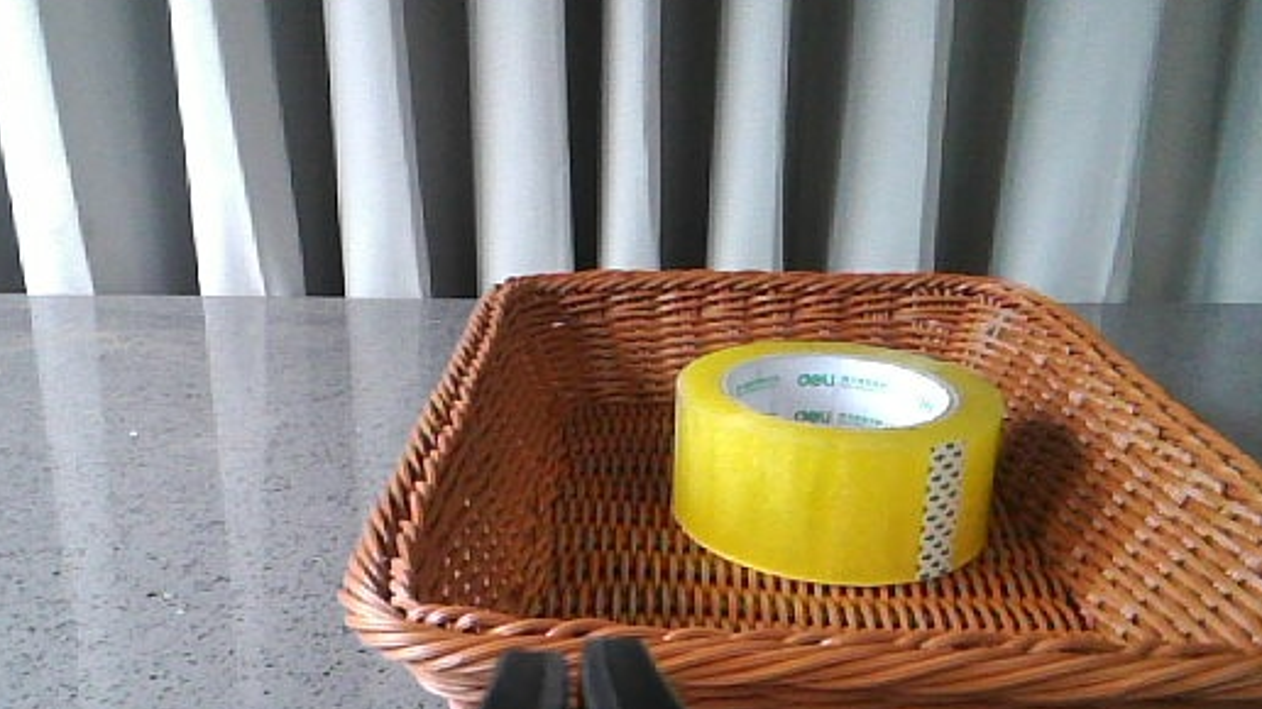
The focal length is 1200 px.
Operator: In the robot's view, is the tape near <832, 460> wider than 20 cm?
(a) No
(b) Yes
Robot: (a) No
Operator: For the tape near <832, 460> to end up at the brown wicker basket near <1165, 617>, does it shift right or left?
(a) right
(b) left
Robot: (a) right
Operator: To get to the tape near <832, 460>, what vertical direction in the photo does the brown wicker basket near <1165, 617> need to move in?
(a) up
(b) down
Robot: (a) up
